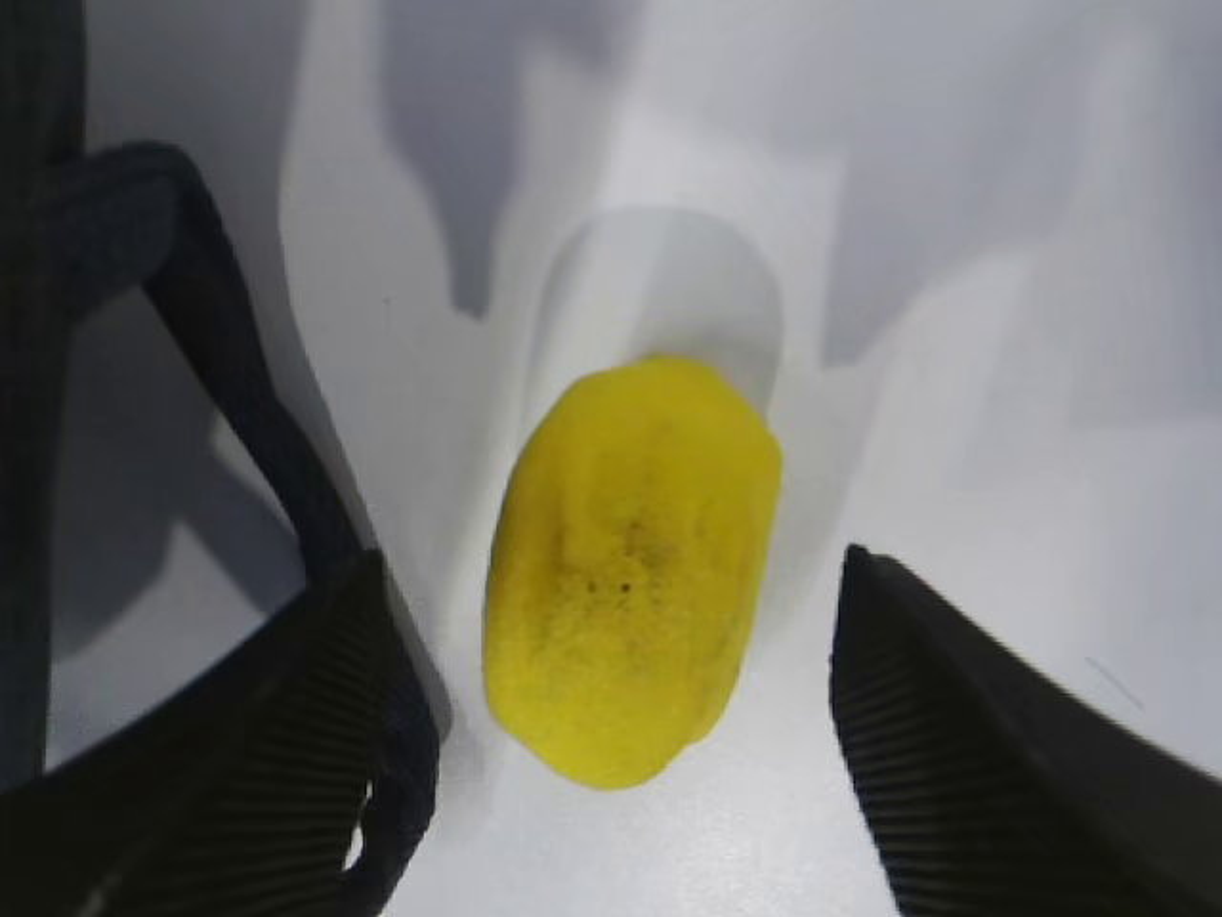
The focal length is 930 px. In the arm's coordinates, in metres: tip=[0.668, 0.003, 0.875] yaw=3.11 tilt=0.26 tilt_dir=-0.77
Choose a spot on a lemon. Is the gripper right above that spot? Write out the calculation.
Lemon: at (631, 553)
Going straight down, the gripper lands at: (618, 587)
Gap right in the picture ≈ 0.002 m
Gap up in the picture ≈ 0.004 m
Picture right, in the arm's axes = (cos(yaw), sin(yaw)) = (cos(3.11), sin(3.11)) = (-1.000, 0.032)
Picture up, in the arm's axes = (-sin(yaw), cos(yaw)) = (-0.032, -1.000)
Move = gap right · picture right + gap up · picture up = 0.002 · (-1.000, 0.032) + 0.004 · (-0.032, -1.000) = (-0.002, -0.004) m
Target = tip + move = (0.668, 0.003) + (-0.002, -0.004) = (0.666, -0.001) m
Distance to move = √((-0.002)² + (-0.004)²) = 0.004 m
Lined up (within 0.02 m)? 0.004 < 0.02, so yes
